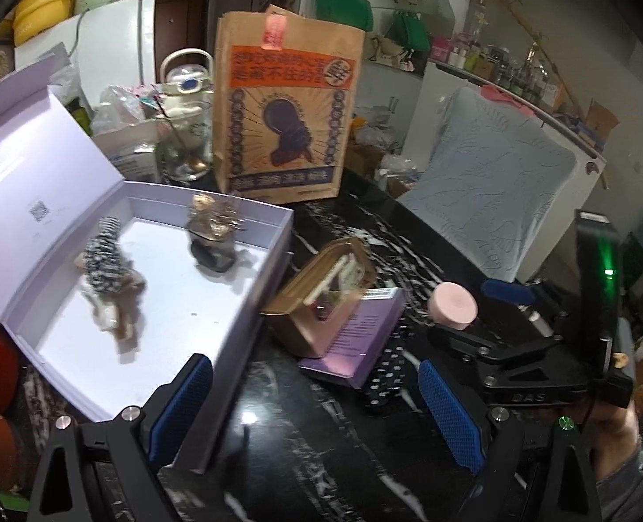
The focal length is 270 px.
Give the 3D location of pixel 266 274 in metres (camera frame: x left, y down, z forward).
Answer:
(0.042, 0.010, 0.204)

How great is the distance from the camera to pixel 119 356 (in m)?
0.171

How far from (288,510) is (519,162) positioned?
0.907m

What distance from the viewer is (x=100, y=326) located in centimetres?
18.4

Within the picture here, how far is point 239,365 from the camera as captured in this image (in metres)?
0.184

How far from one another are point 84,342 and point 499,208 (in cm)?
92.5

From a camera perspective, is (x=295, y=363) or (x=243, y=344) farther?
(x=295, y=363)

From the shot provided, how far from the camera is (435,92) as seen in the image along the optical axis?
1.293m

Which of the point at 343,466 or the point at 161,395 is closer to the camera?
the point at 161,395

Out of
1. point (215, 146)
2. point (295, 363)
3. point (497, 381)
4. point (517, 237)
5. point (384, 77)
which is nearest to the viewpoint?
point (497, 381)

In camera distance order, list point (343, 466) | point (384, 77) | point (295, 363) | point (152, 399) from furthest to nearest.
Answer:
1. point (384, 77)
2. point (295, 363)
3. point (343, 466)
4. point (152, 399)

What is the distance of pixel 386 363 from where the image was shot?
7.34 inches

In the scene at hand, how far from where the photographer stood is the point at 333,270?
211 millimetres

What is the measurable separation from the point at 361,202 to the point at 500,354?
11.28 inches

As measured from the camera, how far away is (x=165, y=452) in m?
0.056

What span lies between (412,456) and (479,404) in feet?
0.436

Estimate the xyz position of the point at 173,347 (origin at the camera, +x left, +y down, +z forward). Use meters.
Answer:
(0.122, 0.069, 0.189)

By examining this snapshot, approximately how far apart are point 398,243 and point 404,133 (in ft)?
6.439

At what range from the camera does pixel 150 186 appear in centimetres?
25.3

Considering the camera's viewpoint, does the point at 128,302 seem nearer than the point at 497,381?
No

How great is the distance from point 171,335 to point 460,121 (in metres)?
0.888

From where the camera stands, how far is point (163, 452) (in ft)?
0.182

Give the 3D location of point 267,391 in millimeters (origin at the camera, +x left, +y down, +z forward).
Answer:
(40, 98, 183)
